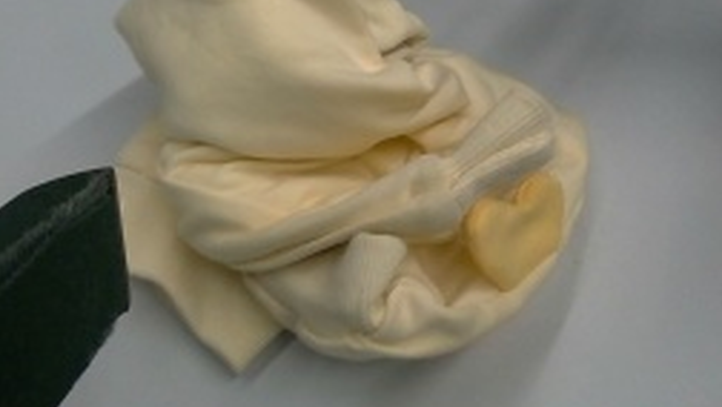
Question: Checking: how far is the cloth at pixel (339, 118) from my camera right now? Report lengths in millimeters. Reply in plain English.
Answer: Along the camera's viewing axis, the cloth at pixel (339, 118) is 195 millimeters out.

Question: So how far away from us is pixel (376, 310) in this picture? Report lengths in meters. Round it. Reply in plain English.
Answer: The z-distance from the camera to pixel (376, 310) is 0.18 meters.

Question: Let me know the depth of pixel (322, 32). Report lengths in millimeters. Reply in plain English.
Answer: In this image, the depth of pixel (322, 32) is roughly 195 millimeters.

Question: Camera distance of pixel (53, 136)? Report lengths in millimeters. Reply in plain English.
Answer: The estimated depth of pixel (53, 136) from the camera is 271 millimeters.

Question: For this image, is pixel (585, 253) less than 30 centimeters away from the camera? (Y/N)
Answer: Y

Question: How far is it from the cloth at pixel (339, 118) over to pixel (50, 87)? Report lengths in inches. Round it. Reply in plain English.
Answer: As the crow flies, the cloth at pixel (339, 118) to pixel (50, 87) is 7 inches.

